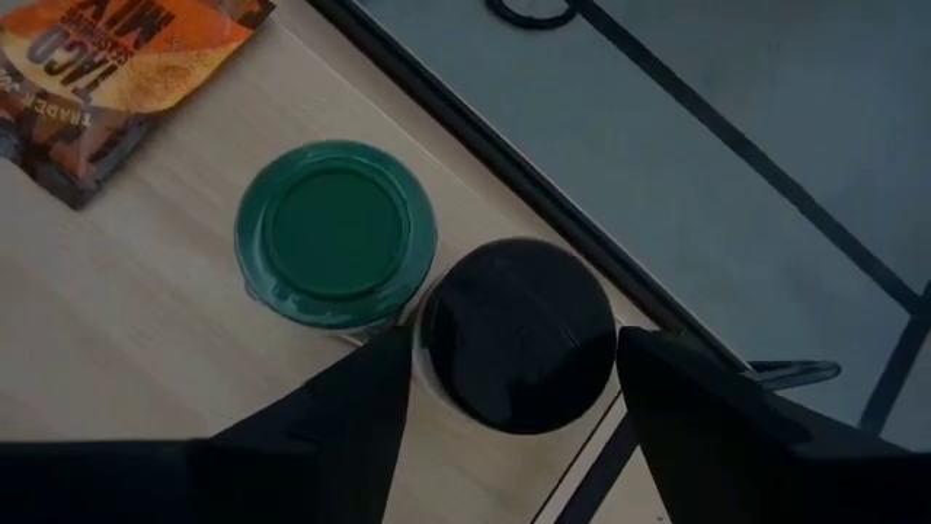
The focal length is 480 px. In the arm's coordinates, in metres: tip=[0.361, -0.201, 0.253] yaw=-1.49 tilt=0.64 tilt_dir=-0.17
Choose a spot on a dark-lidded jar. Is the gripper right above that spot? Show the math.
Dark-lidded jar: at (517, 335)
Going straight down, the gripper lands at: (515, 345)
Error right in the image ≈ -0.003 m
Error up in the image ≈ 0.000 m
Image right, in the arm's axes = (cos(yaw), sin(yaw)) = (cos(-1.49), sin(-1.49)) = (0.081, -0.997)
Image up, in the arm's axes = (-sin(yaw), cos(yaw)) = (0.997, 0.081)
Move = error right × image right + error up × image up = -0.003 × (0.081, -0.997) + 0.000 × (0.997, 0.081) = (0.000, 0.003) m
Goal = tip + move = (0.361, -0.201) + (0.000, 0.003) = (0.361, -0.198) m
Distance to move = √(0.000² + 0.003²) = 0.003 m
Lined up (within 0.02 m)? 0.003 < 0.02, so yes
